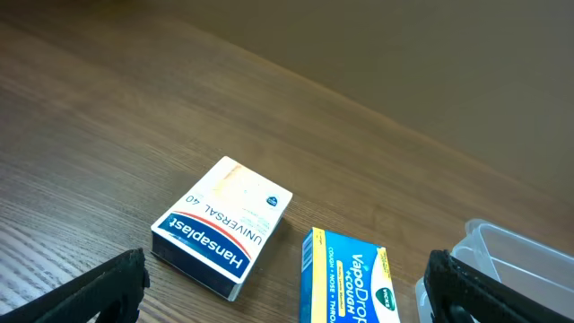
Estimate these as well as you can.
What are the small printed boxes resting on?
A brown wood-grain surface
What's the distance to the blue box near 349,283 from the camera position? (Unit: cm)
24.6 cm
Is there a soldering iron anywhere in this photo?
No, there is no soldering iron in view.
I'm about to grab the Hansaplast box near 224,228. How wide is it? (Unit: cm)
7.7 cm
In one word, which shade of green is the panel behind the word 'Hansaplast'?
Blue
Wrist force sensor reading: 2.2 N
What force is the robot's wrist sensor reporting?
The wrist force sensor reports 2.2 N.
